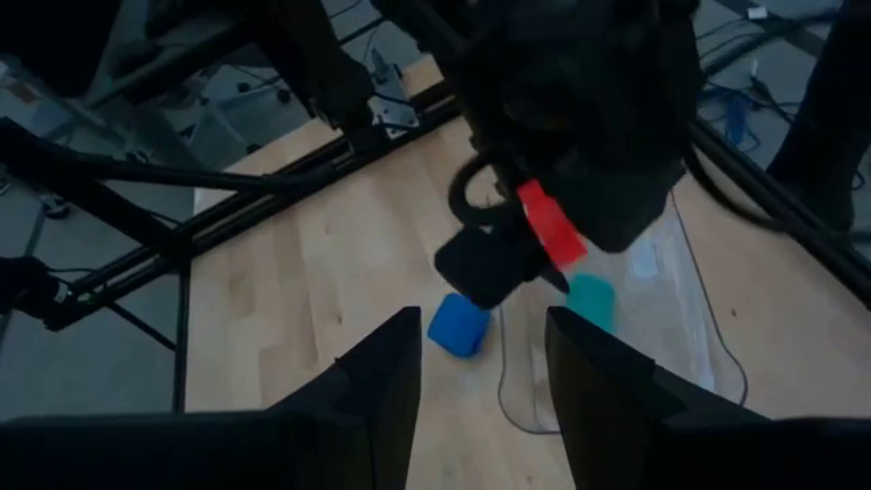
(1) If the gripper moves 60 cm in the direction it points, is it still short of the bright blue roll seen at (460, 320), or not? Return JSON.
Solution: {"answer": false}
